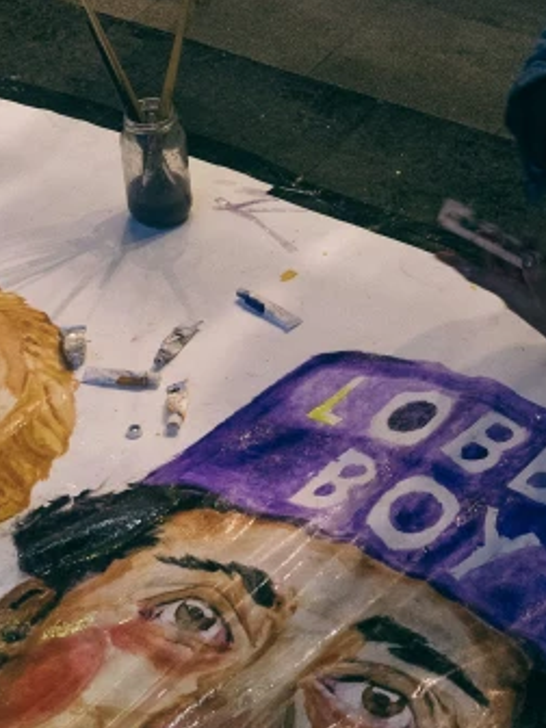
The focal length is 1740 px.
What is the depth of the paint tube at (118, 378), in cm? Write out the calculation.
Edges: (78, 376), (159, 382)
Real size ≈ 11.7 cm
Size in pixels = √((159 − 78)² + (382 − 376)²) = 81 px
Depth = focal length × real size ÷ size in pixels = 1740 × 11.7 ÷ 81 = 251.3 cm
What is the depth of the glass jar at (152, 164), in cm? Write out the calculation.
Edges: (147, 98), (163, 230)
Real size ≈ 20.9 cm
Size in pixels = √((163 − 147)² + (230 − 98)²) = 133 px
Depth = focal length × real size ÷ size in pixels = 1740 × 20.9 ÷ 133 = 273.4 cm
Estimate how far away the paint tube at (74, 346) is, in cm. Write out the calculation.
Edges: (72, 326), (72, 373)
Real size ≈ 6.9 cm
Size in pixels = 373 − 326 = 47 px
Depth = focal length × real size ÷ size in pixels = 1740 × 6.9 ÷ 47 = 255.4 cm
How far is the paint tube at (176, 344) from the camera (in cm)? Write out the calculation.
Edges: (196, 322), (152, 372)
Real size ≈ 9.8 cm
Size in pixels = √((196 − 152)² + (372 − 322)²) = 67 px
Depth = focal length × real size ÷ size in pixels = 1740 × 9.8 ÷ 67 = 254.5 cm
